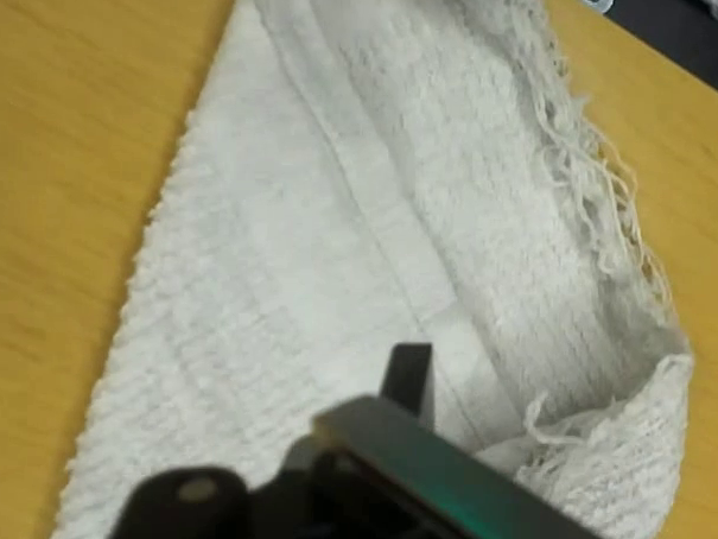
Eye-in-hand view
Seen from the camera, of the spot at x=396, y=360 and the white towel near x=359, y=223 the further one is the white towel near x=359, y=223.
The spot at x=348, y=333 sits 24 centimeters from the camera.
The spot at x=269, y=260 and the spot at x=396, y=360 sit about 9 centimeters from each other.
